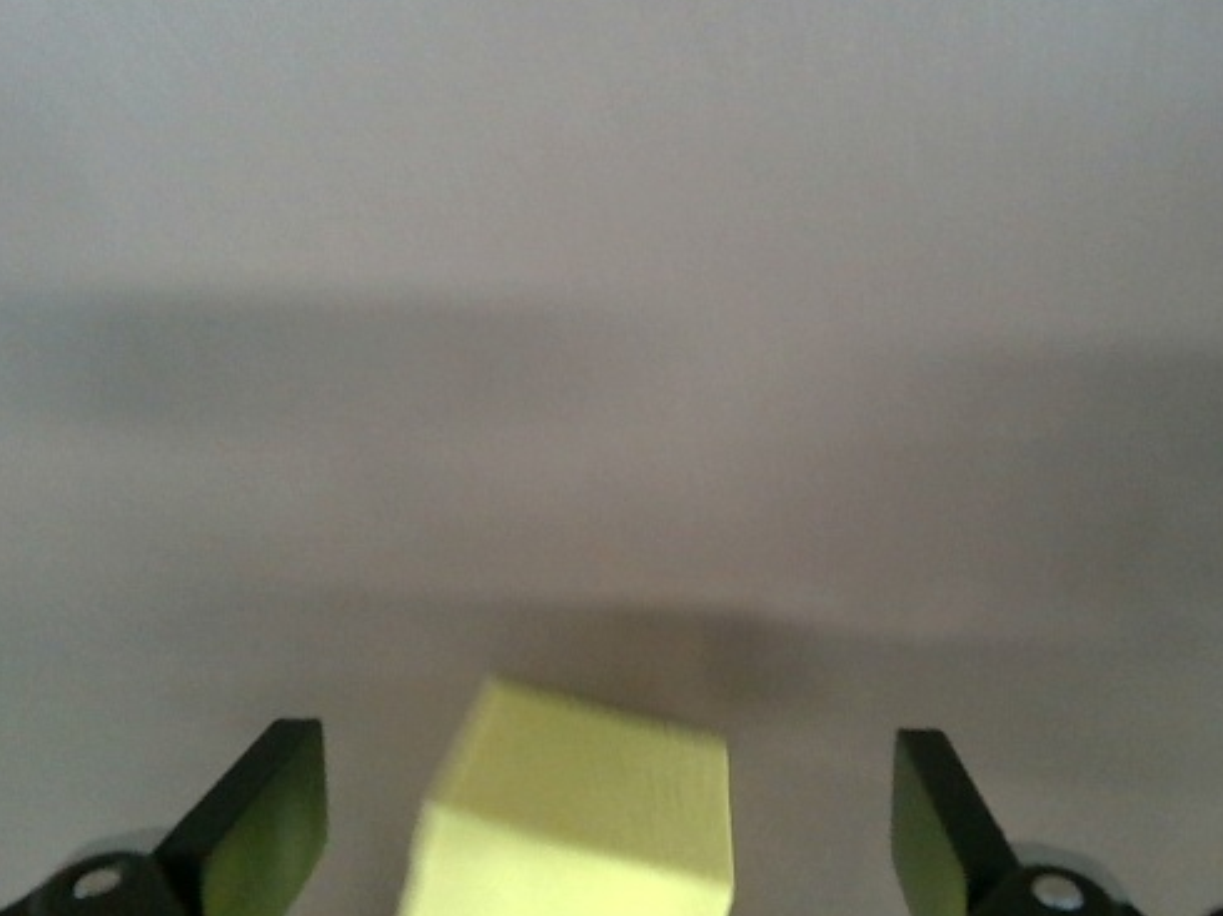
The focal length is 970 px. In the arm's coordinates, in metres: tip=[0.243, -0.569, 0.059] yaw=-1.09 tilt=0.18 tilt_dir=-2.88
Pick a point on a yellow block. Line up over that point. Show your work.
Yellow block: at (572, 837)
Going straight down, the gripper lands at: (638, 600)
Gap right in the picture ≈ -0.009 m
Gap up in the picture ≈ -0.021 m
Picture right, in the arm's axes = (cos(yaw), sin(yaw)) = (cos(-1.09), sin(-1.09)) = (0.462, -0.887)
Picture up, in the arm's axes = (-sin(yaw), cos(yaw)) = (0.887, 0.462)
Move = gap right · picture right + gap up · picture up = -0.009 · (0.462, -0.887) + (-0.021) · (0.887, 0.462) = (-0.023, -0.002) m
New position = tip + move = (0.243, -0.569) + (-0.023, -0.002) = (0.220, -0.571) m
Distance to move = √((-0.023)² + (-0.002)²) = 0.023 m
Already lined up (within 0.02 m)? 0.023 ≥ 0.02, so no
